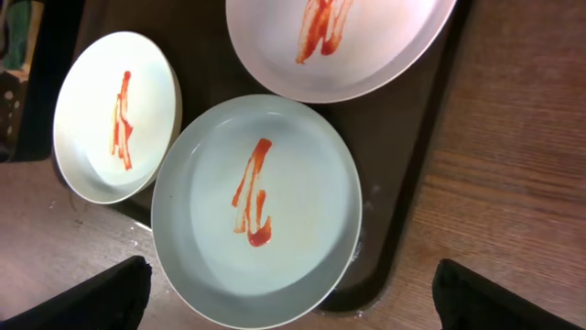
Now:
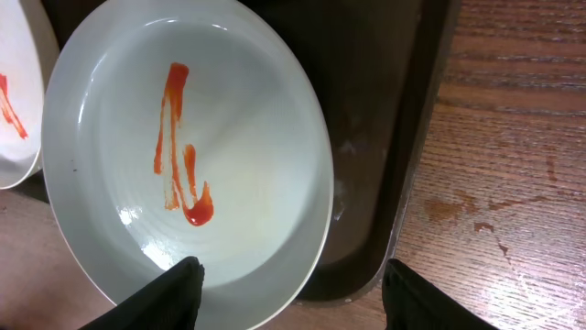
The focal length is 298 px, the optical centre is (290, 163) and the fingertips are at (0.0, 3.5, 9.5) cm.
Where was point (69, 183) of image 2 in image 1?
[164, 204]
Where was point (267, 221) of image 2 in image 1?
[308, 248]
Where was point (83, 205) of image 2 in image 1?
[170, 221]
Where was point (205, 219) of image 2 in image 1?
[262, 242]
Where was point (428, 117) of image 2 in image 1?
[419, 191]
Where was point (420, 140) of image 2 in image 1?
[414, 205]
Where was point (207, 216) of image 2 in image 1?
[264, 240]
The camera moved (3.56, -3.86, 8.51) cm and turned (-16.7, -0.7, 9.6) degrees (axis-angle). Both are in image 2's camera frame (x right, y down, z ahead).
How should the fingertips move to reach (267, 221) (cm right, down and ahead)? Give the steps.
In image 1: (308, 248)
Lens distortion: small
Corrected for the turn = (308, 248) rotated by (16.7, 0.7, -9.6) degrees = (317, 155)
Parallax in y = 155 - 221 = -66 px
Pixels from centre = 155 - 163 = -8 px
Depth = (focal length * move down - pixels from centre * move ahead) / parallax = (298 * (-3.86) - (-8) * 8.51) / (-66) = (-1150.28 - (-68.08)) / (-66) = -1082.2 / (-66) = 16.4 cm
Right of the camera = (x - centre x) * depth / focal length = (267 - 290) * 16.4 / 298 = -1.3 cm
Down from the camera = (y - centre y) * depth / focal length = (221 - 163) * 16.4 / 298 = 3.2 cm
Offset = (right, down, depth) - fingertips = (-1.3, 3.2, 16.4) - (0.0, 3.5, 9.5) = (-1.3, -0.3, 6.9) cm
Between the fingers? no
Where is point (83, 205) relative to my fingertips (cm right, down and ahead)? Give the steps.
In image 1: (170, 221)
Lens distortion: small
Corrected for the turn = (170, 221) rotated by (16.7, 0.7, -9.6) degrees = (181, 152)
Parallax in x = 181 - 83 = 98 px
Pixels from centre = 181 - 290 = -109 px
Depth = (focal length * move right - pixels from centre * move ahead) / parallax = (298 * 3.56 - (-109) * 8.51) / 98 = (1060.88 - (-927.59)) / 98 = 1988.47 / 98 = 20.3 cm
Right of the camera = (x - centre x) * depth / focal length = (83 - 290) * 20.3 / 298 = -14.1 cm
Down from the camera = (y - centre y) * depth / focal length = (205 - 163) * 20.3 / 298 = 2.9 cm
Offset = (right, down, depth) - fingertips = (-14.1, 2.9, 20.3) - (0.0, 3.5, 9.5) = (-14.1, -0.6, 10.8) cm
Between the fingers? no
